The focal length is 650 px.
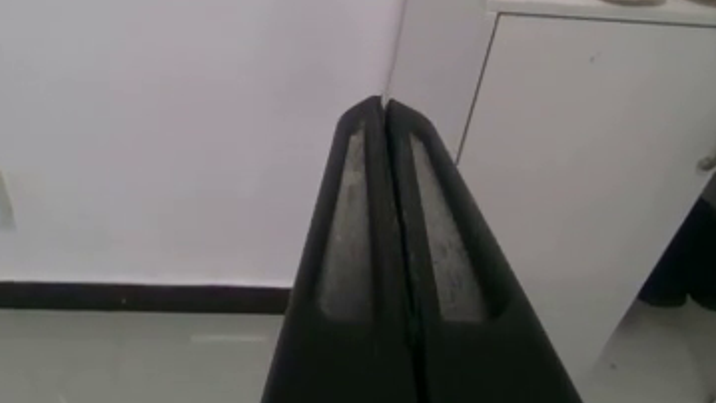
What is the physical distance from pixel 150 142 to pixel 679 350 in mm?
932

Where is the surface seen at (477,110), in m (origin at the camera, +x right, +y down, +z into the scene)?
(0.103, -0.080, 0.565)

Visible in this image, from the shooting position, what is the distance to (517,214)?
2.198ft

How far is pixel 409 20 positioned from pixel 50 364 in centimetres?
81.9

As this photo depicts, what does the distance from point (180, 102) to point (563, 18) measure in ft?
1.817

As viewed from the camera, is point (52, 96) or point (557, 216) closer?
point (557, 216)

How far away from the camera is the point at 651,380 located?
110.5cm

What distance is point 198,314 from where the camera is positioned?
1.173m

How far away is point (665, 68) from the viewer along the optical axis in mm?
565

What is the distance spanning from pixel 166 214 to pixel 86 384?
1.054 ft

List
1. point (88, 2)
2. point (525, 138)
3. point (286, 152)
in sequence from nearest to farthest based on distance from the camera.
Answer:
point (525, 138)
point (88, 2)
point (286, 152)

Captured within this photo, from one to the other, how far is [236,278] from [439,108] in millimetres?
622

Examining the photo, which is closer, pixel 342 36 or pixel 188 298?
pixel 342 36

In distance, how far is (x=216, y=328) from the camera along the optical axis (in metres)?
1.166

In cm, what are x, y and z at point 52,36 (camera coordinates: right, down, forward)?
(-39.4, -21.1, 79.4)

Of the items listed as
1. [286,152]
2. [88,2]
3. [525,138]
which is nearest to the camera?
[525,138]

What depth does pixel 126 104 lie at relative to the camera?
0.874 m

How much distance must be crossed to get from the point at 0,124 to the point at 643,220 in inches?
32.86

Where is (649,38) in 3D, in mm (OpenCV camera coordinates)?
(244, -137, 541)

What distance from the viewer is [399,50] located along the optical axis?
826mm

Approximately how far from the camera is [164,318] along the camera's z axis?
1.158m

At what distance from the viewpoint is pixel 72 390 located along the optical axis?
106.1 centimetres

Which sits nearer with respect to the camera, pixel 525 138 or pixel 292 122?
pixel 525 138
